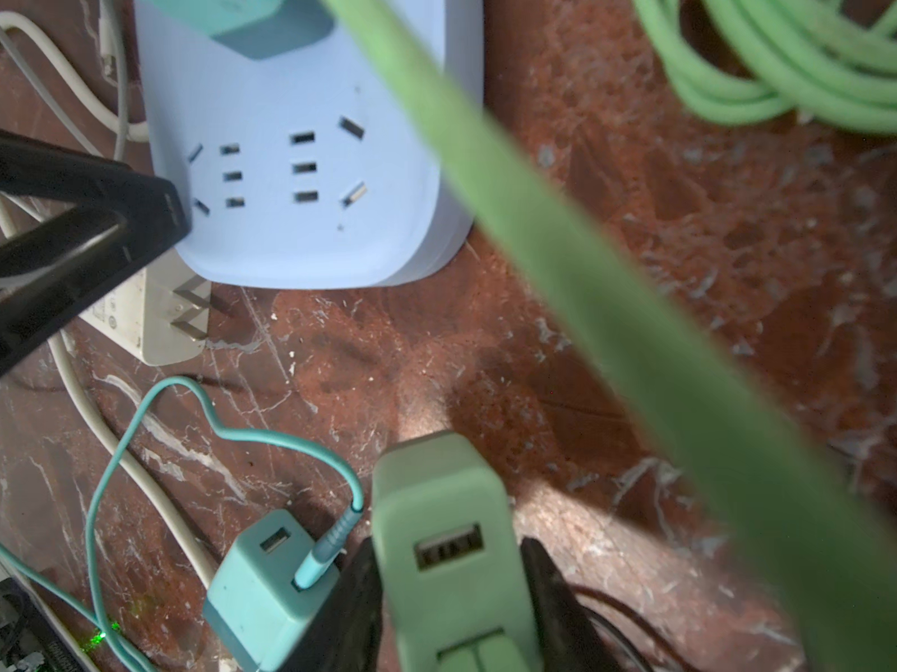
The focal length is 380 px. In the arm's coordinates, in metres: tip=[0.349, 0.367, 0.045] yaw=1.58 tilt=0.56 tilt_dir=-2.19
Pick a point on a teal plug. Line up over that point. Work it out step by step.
Teal plug: pixel (258, 610)
Where the gripper would land: (484, 491)
Offset right in the picture ≈ -0.076 m
Offset up in the picture ≈ -0.048 m
Picture right, in the arm's axes = (cos(yaw), sin(yaw)) = (cos(1.58), sin(1.58)) = (-0.009, 1.000)
Picture up, in the arm's axes = (-sin(yaw), cos(yaw)) = (-1.000, -0.009)
Move = offset right × picture right + offset up × picture up = -0.076 × (-0.009, 1.000) + (-0.048) × (-1.000, -0.009) = (0.049, -0.076) m
Goal = tip + move = (0.349, 0.367) + (0.049, -0.076) = (0.398, 0.291) m
Length of the move = √(0.049² + (-0.076)²) = 0.090 m
Lined up already (within 0.02 m)? 0.090 ≥ 0.02, so no
